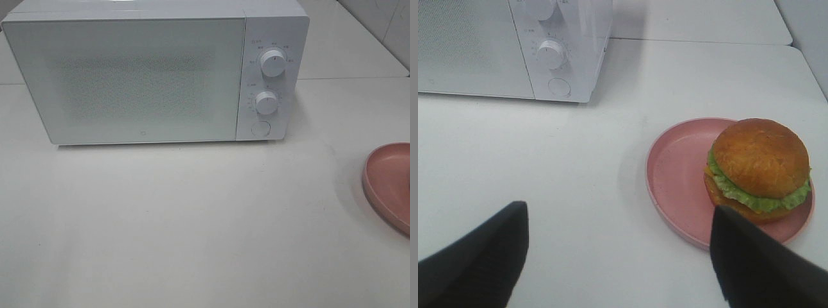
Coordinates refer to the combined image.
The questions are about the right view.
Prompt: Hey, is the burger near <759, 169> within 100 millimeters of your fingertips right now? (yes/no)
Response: no

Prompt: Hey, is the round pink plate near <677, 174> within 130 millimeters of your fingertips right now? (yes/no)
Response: no

